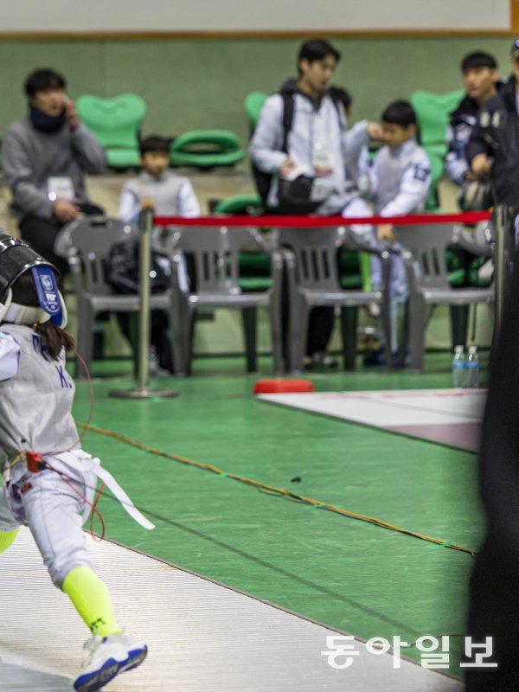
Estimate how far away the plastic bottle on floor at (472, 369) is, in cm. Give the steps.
Edges: (472, 345), (473, 388)
Physical size ≈ 24.0 cm
Size in the image = √((473 − 472)² + (388 − 345)²) = 43 px
Focal length ≈ 2930 px
Distance = focal length × physical size ÷ size in the image = 2930 × 24.0 ÷ 43 = 1635.3 cm
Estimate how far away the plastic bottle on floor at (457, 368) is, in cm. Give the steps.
Edges: (459, 345), (458, 387)
Physical size ≈ 25.4 cm
Size in the image = √((459 − 458)² + (387 − 345)²) = 42 px
Distance = focal length × physical size ÷ size in the image = 2930 × 25.4 ÷ 42 = 1772.0 cm
